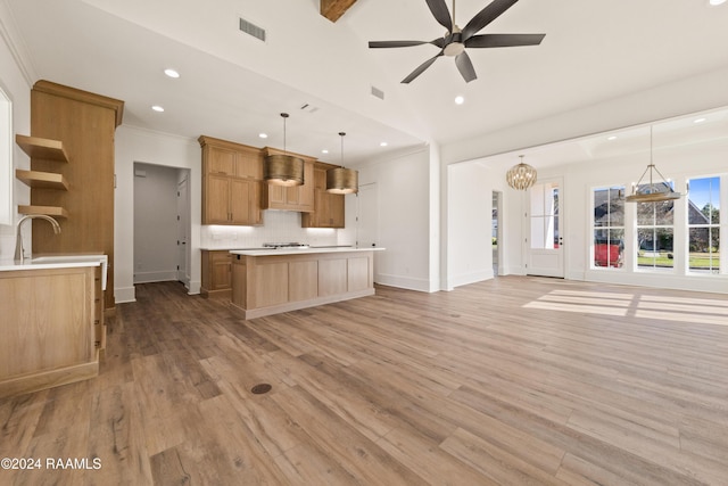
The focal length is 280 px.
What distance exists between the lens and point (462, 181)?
673cm

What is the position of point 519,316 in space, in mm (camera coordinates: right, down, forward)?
(2195, 1045, 3971)

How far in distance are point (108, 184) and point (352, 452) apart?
4.80 metres

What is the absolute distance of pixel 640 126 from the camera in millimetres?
3795

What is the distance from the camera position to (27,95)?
341 centimetres

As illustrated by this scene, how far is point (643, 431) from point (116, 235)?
672 cm

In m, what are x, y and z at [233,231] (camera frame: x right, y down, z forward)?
(-2.87, -0.25, 6.20)

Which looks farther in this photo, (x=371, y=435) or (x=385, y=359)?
(x=385, y=359)

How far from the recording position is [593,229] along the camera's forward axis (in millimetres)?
7230

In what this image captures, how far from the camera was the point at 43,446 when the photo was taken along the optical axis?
1480 mm

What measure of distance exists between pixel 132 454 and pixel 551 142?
583 centimetres

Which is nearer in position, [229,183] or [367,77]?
[367,77]

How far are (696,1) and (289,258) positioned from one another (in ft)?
18.0

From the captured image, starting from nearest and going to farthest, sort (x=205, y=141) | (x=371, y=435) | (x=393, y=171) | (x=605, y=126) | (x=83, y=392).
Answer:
(x=371, y=435) → (x=83, y=392) → (x=605, y=126) → (x=205, y=141) → (x=393, y=171)

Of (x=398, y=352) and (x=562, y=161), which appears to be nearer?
(x=398, y=352)

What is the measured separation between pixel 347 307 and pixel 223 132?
3.96 meters

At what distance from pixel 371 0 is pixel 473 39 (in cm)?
198

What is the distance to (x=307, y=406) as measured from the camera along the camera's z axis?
6.14ft

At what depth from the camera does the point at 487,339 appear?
10.2ft

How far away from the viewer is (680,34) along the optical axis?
3.11 meters

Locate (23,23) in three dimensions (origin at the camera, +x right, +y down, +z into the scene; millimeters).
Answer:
(-3179, -2049, 2621)

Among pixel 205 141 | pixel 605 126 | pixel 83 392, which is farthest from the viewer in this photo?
pixel 205 141

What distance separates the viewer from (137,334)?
328cm
